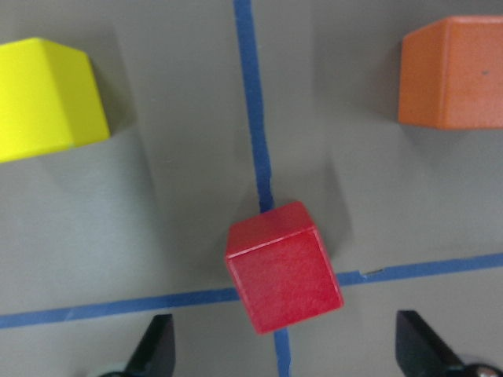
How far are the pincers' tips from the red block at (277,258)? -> Estimated at 3.5 cm.
